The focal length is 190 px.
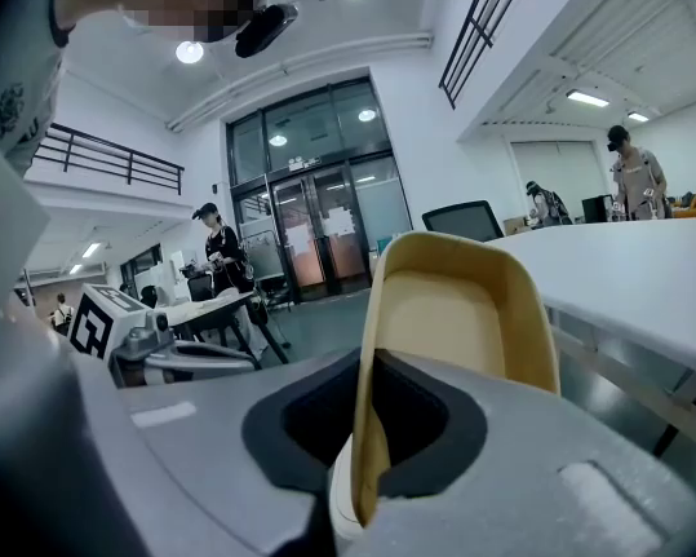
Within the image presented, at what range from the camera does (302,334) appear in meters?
2.35

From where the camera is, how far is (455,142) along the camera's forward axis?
8.530 ft

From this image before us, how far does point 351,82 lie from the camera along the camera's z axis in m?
2.89

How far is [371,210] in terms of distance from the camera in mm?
3355

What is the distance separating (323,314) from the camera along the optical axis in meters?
2.90

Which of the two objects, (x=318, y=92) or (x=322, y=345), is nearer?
(x=322, y=345)

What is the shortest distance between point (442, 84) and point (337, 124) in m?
2.19

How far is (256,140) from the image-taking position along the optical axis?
3.40 metres

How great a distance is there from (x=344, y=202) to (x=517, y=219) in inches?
126.77

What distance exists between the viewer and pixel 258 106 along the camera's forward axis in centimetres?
310.1

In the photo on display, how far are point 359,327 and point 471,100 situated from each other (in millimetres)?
3431

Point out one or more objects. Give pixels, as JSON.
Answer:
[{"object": "container", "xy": [456, 319]}]

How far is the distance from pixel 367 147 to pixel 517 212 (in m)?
3.06

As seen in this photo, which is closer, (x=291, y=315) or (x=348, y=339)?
(x=348, y=339)

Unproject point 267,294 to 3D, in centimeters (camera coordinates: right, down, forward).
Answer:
(-162.5, 33.3, 389.7)

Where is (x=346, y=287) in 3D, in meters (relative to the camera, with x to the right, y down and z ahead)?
(-0.027, 0.171, 3.691)

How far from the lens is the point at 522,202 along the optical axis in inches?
101.94

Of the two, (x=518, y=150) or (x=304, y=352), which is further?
(x=518, y=150)
